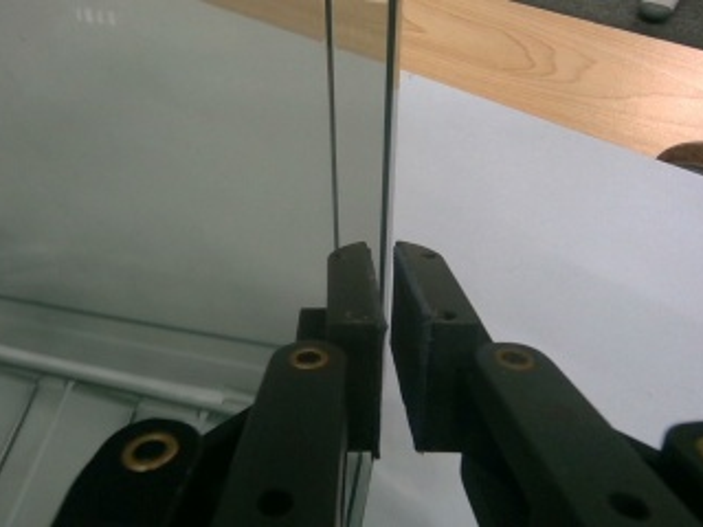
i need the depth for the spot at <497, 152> around 22.5 centimeters
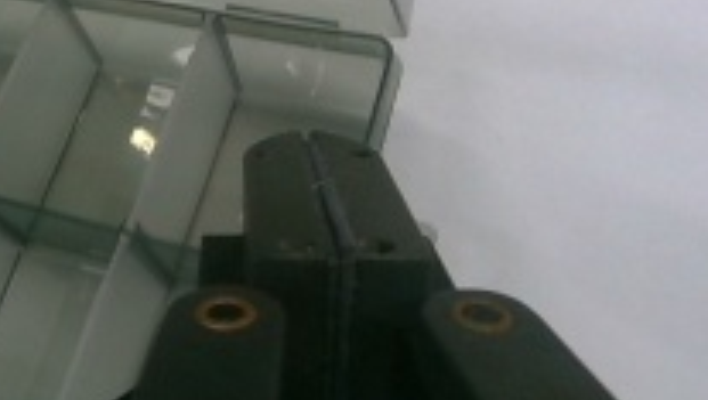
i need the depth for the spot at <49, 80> around 20.7 centimeters
